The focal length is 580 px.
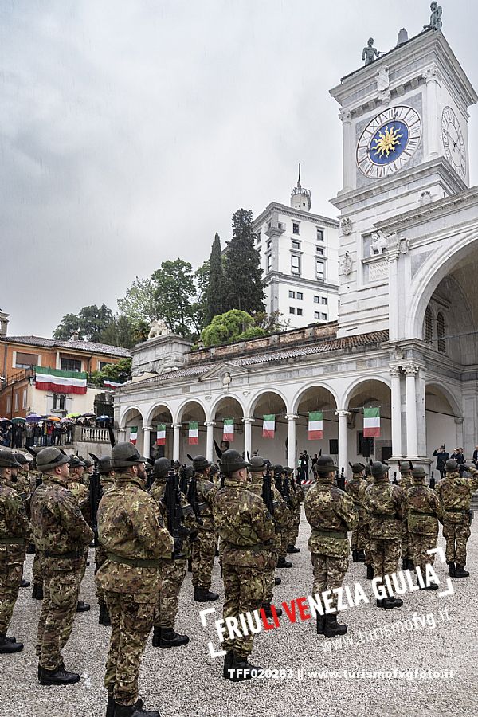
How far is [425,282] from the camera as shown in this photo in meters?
21.5

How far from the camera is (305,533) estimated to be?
49.2 ft

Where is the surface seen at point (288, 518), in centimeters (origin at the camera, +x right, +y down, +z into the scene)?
(93, 297, 1079)

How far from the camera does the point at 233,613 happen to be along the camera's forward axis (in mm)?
5508

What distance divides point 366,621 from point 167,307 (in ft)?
149

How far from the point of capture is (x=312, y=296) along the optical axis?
194ft

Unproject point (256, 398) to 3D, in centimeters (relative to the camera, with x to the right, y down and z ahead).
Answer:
(84, 189, 2727)

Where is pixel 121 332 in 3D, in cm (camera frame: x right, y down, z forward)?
(-1197, -264, 5916)

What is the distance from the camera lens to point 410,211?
2175cm

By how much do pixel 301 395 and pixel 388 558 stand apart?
1726cm

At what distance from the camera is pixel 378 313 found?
1118 inches

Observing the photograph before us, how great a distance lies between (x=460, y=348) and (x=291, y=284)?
33.0 meters

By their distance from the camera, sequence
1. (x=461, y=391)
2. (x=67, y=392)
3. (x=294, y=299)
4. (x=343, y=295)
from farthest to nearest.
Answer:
(x=294, y=299) → (x=67, y=392) → (x=343, y=295) → (x=461, y=391)

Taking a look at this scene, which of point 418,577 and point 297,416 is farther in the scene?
point 297,416

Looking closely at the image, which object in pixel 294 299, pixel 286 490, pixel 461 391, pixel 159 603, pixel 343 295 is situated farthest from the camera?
pixel 294 299

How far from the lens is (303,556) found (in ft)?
37.9

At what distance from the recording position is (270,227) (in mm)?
58188

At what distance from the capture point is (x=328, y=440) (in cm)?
2944

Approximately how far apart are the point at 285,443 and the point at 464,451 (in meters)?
9.75

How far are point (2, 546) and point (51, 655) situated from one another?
4.97 feet

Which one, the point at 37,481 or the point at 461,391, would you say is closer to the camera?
the point at 37,481

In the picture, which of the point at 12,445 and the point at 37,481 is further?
the point at 12,445

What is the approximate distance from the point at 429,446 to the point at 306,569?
17.2 metres
